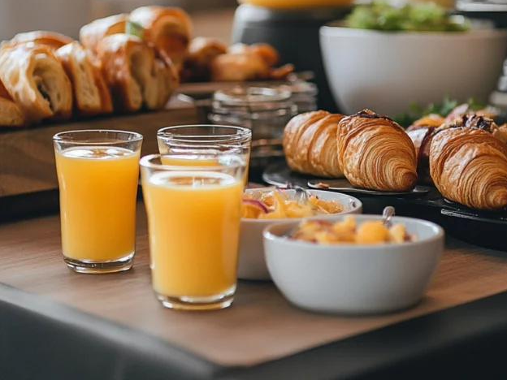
The estimated depth of the bowl of fruit salad at (353, 262) from the camera is 99.6 centimeters.
The estimated depth of the croissant at (472, 168) from the camera is 113.8 centimeters.
The estimated depth of point (494, 207) from the camera is 113.8 centimeters.
The estimated depth of the white ceramic bowl at (409, 66) from the camera is 150.4 centimeters.
The estimated depth of point (35, 114) from the camera is 128.4 centimeters.
